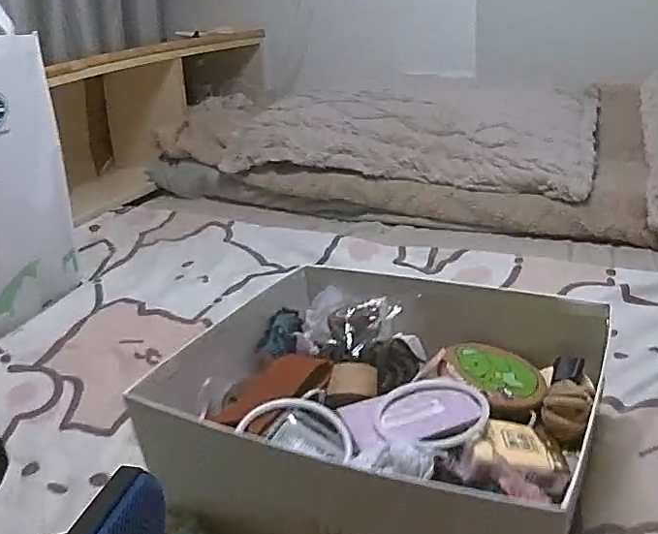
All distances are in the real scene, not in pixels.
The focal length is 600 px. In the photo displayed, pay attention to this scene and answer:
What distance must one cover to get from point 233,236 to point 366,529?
2.251 feet

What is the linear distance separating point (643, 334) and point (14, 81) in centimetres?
81.5

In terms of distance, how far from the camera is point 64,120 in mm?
1261

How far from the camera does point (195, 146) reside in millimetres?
1170

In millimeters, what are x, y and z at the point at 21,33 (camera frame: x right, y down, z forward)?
(-708, -524, 1152)

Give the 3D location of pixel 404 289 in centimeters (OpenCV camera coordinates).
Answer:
(7.0, 2.1, 55.6)

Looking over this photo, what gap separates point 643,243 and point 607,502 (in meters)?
0.571

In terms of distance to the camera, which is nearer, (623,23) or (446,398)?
(446,398)

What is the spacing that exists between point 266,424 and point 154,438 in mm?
82

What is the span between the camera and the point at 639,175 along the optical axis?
3.003ft

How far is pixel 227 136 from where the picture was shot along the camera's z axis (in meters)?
1.163

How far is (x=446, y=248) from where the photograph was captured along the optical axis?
0.877m

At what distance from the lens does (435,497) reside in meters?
0.291

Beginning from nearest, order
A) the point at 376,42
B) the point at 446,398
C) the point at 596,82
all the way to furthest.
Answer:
the point at 446,398 → the point at 596,82 → the point at 376,42

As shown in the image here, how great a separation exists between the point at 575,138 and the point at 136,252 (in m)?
0.771

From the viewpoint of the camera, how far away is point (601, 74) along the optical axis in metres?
1.155

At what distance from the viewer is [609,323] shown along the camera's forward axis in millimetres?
452

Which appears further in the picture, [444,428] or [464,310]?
[464,310]

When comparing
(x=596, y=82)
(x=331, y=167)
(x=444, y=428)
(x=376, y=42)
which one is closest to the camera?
(x=444, y=428)

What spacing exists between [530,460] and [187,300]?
530 millimetres

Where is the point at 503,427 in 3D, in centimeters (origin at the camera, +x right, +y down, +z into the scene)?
(12.3, 11.5, 40.2)

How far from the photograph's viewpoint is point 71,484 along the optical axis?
473 mm

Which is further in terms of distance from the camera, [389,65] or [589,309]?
[389,65]
